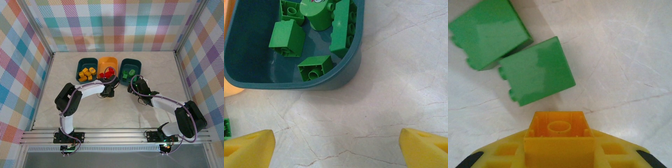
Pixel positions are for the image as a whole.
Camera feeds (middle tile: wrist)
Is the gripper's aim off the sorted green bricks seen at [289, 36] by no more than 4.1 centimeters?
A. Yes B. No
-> B
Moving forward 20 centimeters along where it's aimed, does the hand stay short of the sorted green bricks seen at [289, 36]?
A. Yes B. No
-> B
